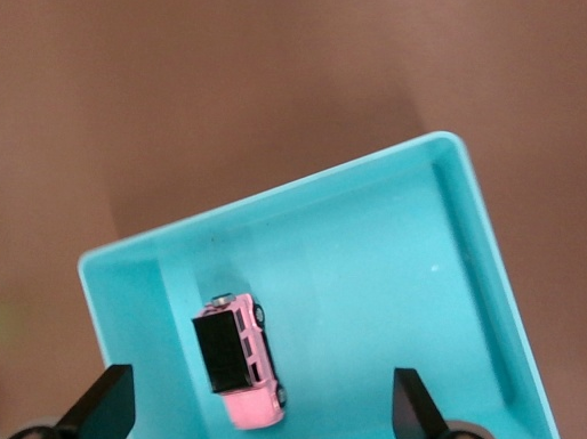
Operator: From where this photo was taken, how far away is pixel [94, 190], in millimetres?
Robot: 479 millimetres.
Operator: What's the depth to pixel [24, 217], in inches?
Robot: 19.9 inches.
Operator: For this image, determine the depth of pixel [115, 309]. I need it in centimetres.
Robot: 38.8 centimetres.
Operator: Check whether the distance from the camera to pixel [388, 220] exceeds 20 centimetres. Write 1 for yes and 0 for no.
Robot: 1
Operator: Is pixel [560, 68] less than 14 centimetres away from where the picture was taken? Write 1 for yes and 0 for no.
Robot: 0
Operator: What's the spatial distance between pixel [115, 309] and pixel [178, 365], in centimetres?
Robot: 9.5 centimetres.
